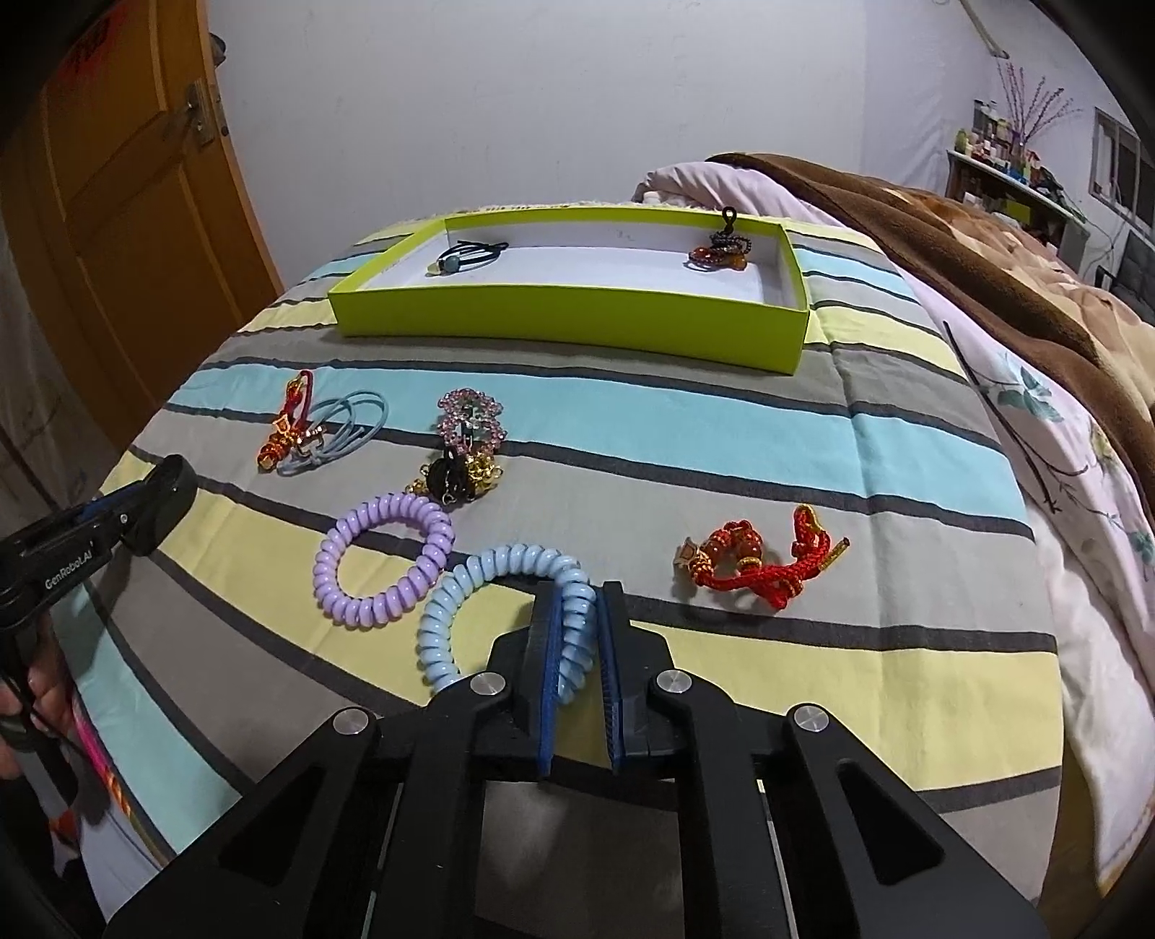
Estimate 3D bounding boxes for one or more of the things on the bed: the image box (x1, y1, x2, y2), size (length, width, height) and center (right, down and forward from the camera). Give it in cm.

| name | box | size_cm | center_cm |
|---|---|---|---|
| red braided bracelet | [674, 504, 850, 610] | [4.7, 2.5, 2.2] | [5.2, 2.5, 11.8] |

